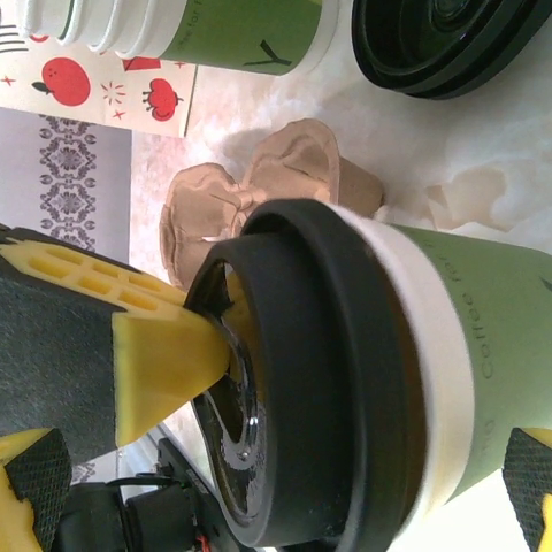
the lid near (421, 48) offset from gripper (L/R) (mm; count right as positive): +59
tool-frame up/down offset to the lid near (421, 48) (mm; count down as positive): -78
